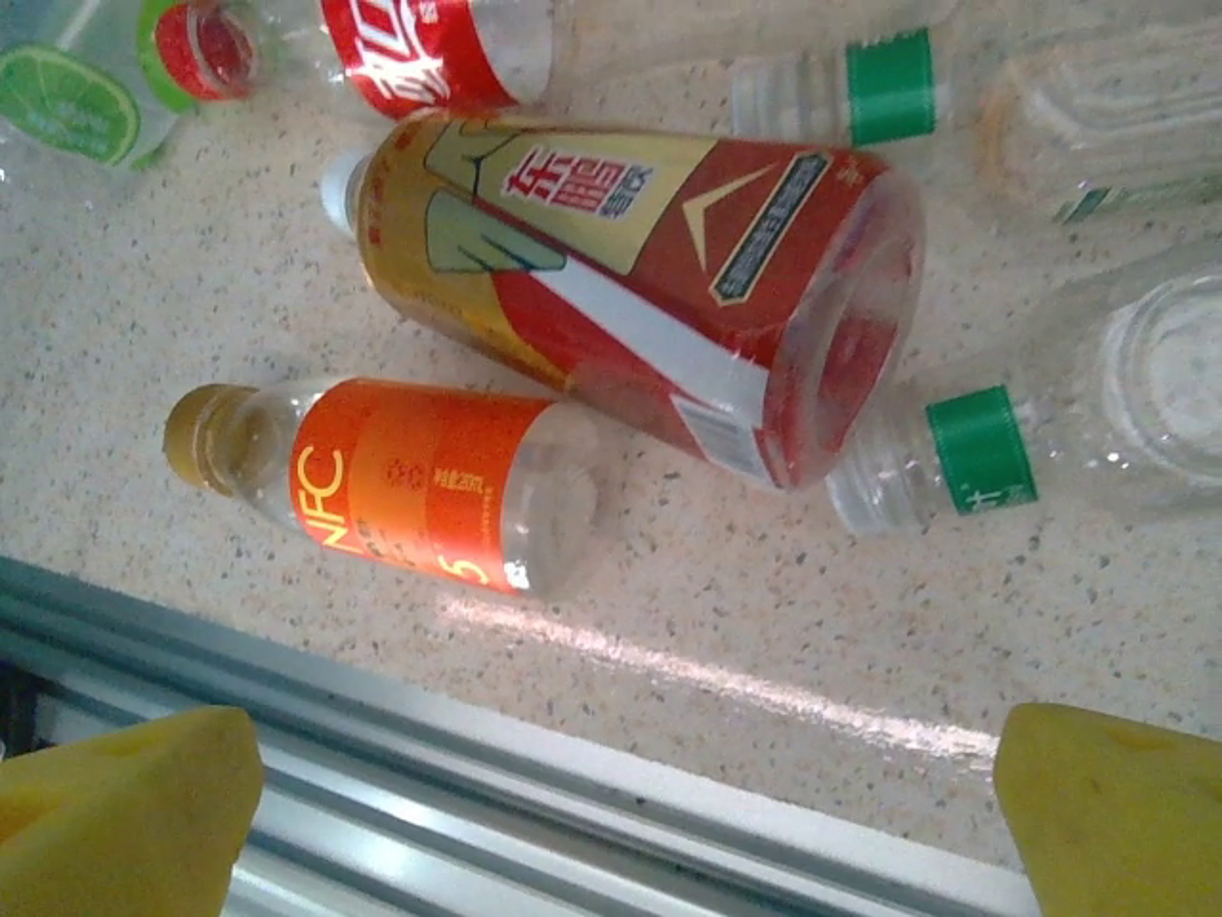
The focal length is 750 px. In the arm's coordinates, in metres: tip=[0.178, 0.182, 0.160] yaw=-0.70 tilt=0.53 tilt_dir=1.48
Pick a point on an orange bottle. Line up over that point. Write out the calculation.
Orange bottle: pixel (403, 488)
Going straight down, the gripper lands at: (775, 561)
Error right in the picture ≈ -0.092 m
Error up in the picture ≈ 0.026 m
Picture right, in the arm's axes = (cos(yaw), sin(yaw)) = (cos(-0.70), sin(-0.70)) = (0.765, -0.644)
Picture up, in the arm's axes = (-sin(yaw), cos(yaw)) = (0.644, 0.765)
Move = error right × picture right + error up × picture up = -0.092 × (0.765, -0.644) + 0.026 × (0.644, 0.765) = (-0.054, 0.079) m
New position = tip + move = (0.178, 0.182) + (-0.054, 0.079) = (0.124, 0.261) m
Distance to move = √((-0.054)² + 0.079²) = 0.096 m
Already lined up (within 0.02 m)? 0.096 ≥ 0.02, so no
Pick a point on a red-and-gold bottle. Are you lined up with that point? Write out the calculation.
Red-and-gold bottle: pixel (650, 287)
Going straight down, the gripper lands at: (775, 561)
Error right in the picture ≈ -0.013 m
Error up in the picture ≈ 0.069 m
Picture right, in the arm's axes = (cos(yaw), sin(yaw)) = (cos(-0.70), sin(-0.70)) = (0.765, -0.644)
Picture up, in the arm's axes = (-sin(yaw), cos(yaw)) = (0.644, 0.765)
Move = error right × picture right + error up × picture up = -0.013 × (0.765, -0.644) + 0.069 × (0.644, 0.765) = (0.034, 0.061) m
New position = tip + move = (0.178, 0.182) + (0.034, 0.061) = (0.212, 0.243) m
Distance to move = √(0.034² + 0.061²) = 0.070 m
Lined up (within 0.02 m)? 0.070 ≥ 0.02, so no
